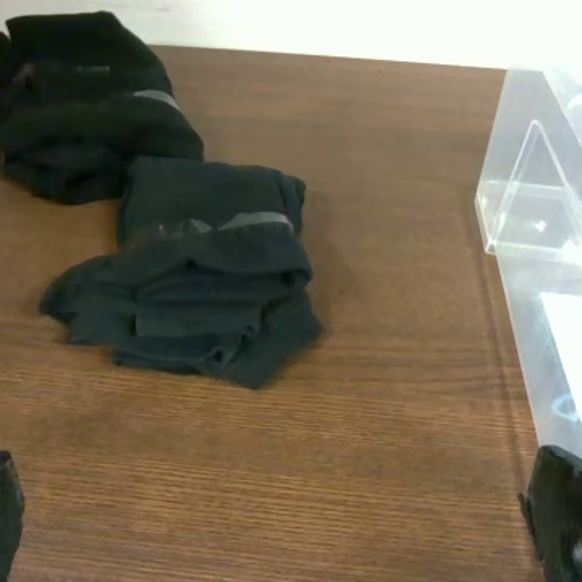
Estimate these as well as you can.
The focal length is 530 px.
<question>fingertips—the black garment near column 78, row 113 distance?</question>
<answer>I estimate 33 cm.</answer>
